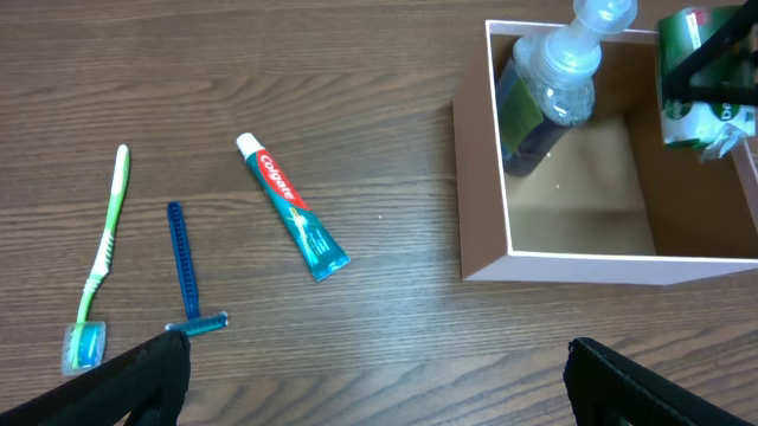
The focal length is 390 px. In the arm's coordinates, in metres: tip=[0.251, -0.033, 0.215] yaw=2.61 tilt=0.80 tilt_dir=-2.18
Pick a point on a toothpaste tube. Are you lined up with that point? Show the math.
Toothpaste tube: at (290, 205)
Spot straight below the gripper: (356, 351)
Error right in the picture ≈ -0.058 m
Error up in the picture ≈ 0.116 m
Picture right, in the arm's axes = (cos(yaw), sin(yaw)) = (cos(2.61), sin(2.61)) = (-0.862, 0.507)
Picture up, in the arm's axes = (-sin(yaw), cos(yaw)) = (-0.507, -0.862)
Move = error right × picture right + error up × picture up = -0.058 × (-0.862, 0.507) + 0.116 × (-0.507, -0.862) = (-0.009, -0.129) m
Goal = tip + move = (0.251, -0.033) + (-0.009, -0.129) = (0.242, -0.162) m
Distance to move = √((-0.009)² + (-0.129)²) = 0.129 m
Lined up (within 0.02 m)? 0.129 ≥ 0.02, so no
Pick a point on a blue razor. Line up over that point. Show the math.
Blue razor: at (184, 268)
Spot straight below the gripper: (356, 351)
Error right in the picture ≈ -0.141 m
Error up in the picture ≈ 0.063 m
Picture right, in the arm's axes = (cos(yaw), sin(yaw)) = (cos(2.61), sin(2.61)) = (-0.862, 0.507)
Picture up, in the arm's axes = (-sin(yaw), cos(yaw)) = (-0.507, -0.862)
Move = error right × picture right + error up × picture up = -0.141 × (-0.862, 0.507) + 0.063 × (-0.507, -0.862) = (0.090, -0.126) m
Goal = tip + move = (0.251, -0.033) + (0.090, -0.126) = (0.341, -0.159) m
Distance to move = √(0.090² + (-0.126)²) = 0.155 m
Already lined up (within 0.02 m)? 0.155 ≥ 0.02, so no
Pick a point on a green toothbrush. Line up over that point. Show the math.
Green toothbrush: at (101, 255)
Spot straight below the gripper: (356, 351)
Error right in the picture ≈ -0.209 m
Error up in the picture ≈ 0.072 m
Picture right, in the arm's axes = (cos(yaw), sin(yaw)) = (cos(2.61), sin(2.61)) = (-0.862, 0.507)
Picture up, in the arm's axes = (-sin(yaw), cos(yaw)) = (-0.507, -0.862)
Move = error right × picture right + error up × picture up = -0.209 × (-0.862, 0.507) + 0.072 × (-0.507, -0.862) = (0.144, -0.168) m
Goal = tip + move = (0.251, -0.033) + (0.144, -0.168) = (0.395, -0.201) m
Distance to move = √(0.144² + (-0.168)²) = 0.221 m
Already lined up (within 0.02 m)? 0.221 ≥ 0.02, so no
